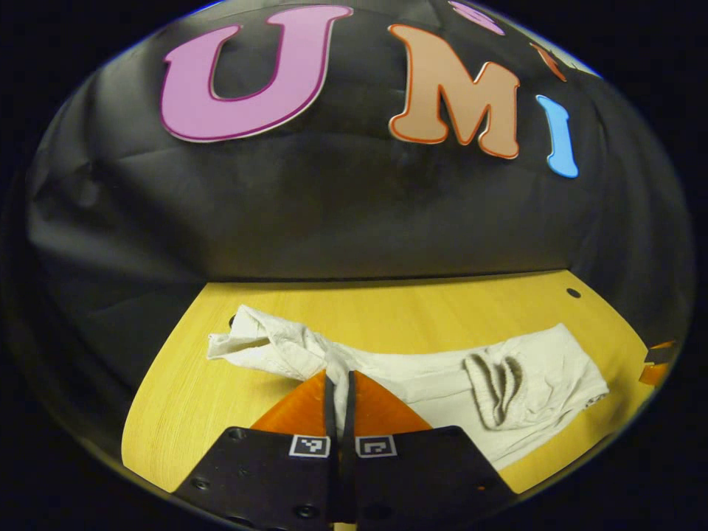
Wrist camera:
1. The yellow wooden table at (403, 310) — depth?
41.6 cm.
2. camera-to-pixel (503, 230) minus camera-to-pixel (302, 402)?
35.1 cm.
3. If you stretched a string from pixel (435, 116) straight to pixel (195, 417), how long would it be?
59.1 cm.
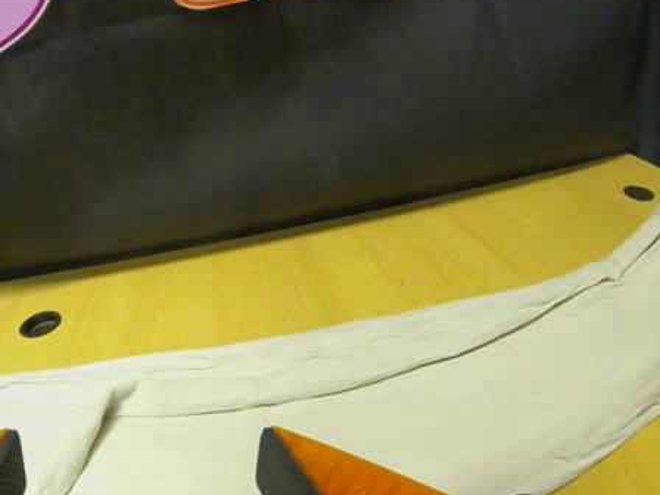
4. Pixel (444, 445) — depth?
28.9 cm.
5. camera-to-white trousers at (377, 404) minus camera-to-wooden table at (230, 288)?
-17.1 cm.
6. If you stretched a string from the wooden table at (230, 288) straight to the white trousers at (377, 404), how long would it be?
23.9 cm.
